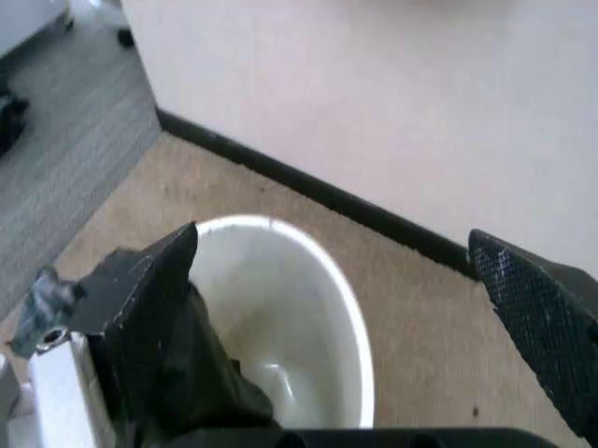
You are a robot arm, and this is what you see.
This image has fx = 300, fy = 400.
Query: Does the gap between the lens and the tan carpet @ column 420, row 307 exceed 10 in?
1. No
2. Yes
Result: 2.
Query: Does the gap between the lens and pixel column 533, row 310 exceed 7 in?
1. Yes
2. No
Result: 2.
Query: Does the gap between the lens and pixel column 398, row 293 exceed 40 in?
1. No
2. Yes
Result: 1.
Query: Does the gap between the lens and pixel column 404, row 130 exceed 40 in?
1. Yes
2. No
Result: 2.
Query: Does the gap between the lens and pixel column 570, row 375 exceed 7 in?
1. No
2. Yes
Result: 1.
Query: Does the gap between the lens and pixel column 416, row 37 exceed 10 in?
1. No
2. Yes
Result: 2.
